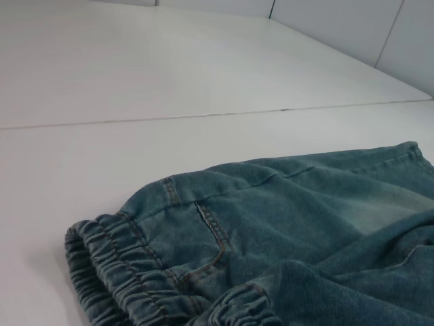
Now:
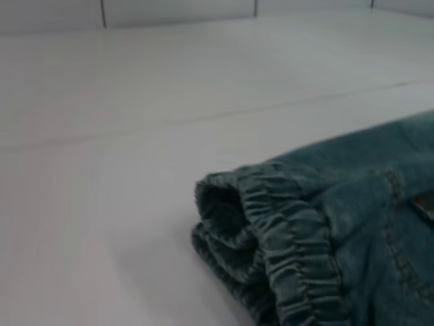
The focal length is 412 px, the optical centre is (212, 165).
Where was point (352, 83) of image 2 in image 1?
[241, 104]
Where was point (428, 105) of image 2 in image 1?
[304, 137]
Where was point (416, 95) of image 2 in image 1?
[295, 125]
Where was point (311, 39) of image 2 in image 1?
[209, 46]
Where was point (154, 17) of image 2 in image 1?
out of view
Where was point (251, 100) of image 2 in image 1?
[141, 109]
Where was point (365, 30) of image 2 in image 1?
[261, 44]
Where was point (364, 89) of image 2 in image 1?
[251, 112]
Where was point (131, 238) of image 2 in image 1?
out of view
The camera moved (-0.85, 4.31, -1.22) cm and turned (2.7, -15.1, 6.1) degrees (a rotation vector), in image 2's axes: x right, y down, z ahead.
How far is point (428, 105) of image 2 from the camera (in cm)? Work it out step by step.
Same point in image 1: (304, 137)
Lens distortion: small
Without the rotation = (304, 137) rotated by (-2.7, 15.1, -6.1) degrees = (425, 138)
Shift in y = 138 − 105 = 33 px
Pixels from centre = 138 − 165 = -27 px
Depth = (focal length × move down − pixels from centre × move ahead) / shift = (412 × 4.31 − (-27) × (-1.22)) / 33 = (1775.72 − 32.94) / 33 = 1742.78 / 33 = 52.8 cm
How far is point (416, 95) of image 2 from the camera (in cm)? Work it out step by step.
Same point in image 1: (295, 125)
Lens distortion: small
Without the rotation = (295, 125) rotated by (-2.7, 15.1, -6.1) degrees = (412, 126)
Shift in y = 126 − 95 = 31 px
Pixels from centre = 126 − 165 = -39 px
Depth = (focal length × move down − pixels from centre × move ahead) / shift = (412 × 4.31 − (-39) × (-1.22)) / 31 = (1775.72 − 47.58) / 31 = 1728.14 / 31 = 55.7 cm
